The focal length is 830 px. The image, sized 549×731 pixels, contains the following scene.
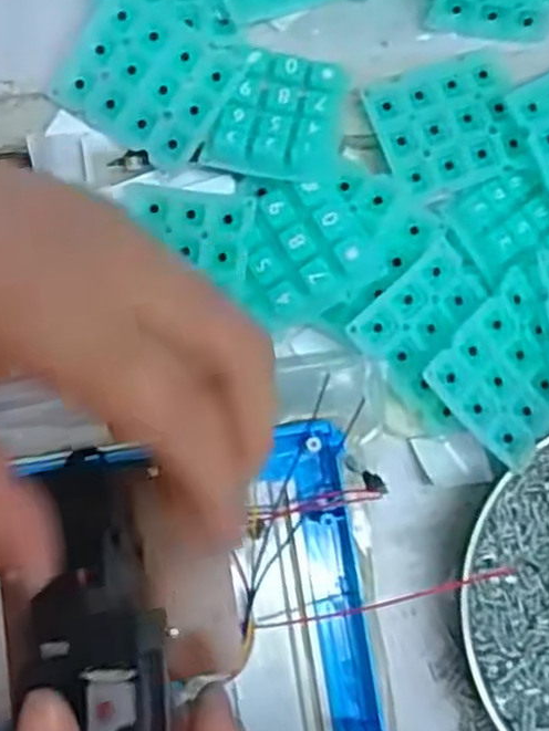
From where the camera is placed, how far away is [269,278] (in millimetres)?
303

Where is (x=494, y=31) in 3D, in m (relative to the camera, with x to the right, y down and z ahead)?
(0.089, -0.136, 0.331)

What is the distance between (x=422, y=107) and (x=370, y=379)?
11.0 centimetres

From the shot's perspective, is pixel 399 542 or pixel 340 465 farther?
pixel 399 542

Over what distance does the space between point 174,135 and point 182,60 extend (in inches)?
1.13

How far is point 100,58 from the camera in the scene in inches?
11.83

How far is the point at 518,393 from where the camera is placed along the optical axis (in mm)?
304

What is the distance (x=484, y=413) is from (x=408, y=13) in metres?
0.163

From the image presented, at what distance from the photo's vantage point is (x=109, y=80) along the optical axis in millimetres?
302

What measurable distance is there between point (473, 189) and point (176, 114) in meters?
0.116

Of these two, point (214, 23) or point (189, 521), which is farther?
point (214, 23)

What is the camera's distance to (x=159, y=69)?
30.4cm

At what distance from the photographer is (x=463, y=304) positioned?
30.6 cm

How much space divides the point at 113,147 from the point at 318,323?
0.336ft

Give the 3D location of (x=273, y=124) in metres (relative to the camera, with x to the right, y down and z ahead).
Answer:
(0.000, -0.091, 0.308)

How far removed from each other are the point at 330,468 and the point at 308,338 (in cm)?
5.9

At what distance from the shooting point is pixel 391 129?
12.52 inches

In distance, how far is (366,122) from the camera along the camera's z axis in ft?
1.067

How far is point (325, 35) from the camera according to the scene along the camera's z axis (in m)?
0.329

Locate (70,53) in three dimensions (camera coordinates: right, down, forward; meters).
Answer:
(-0.077, -0.118, 0.303)
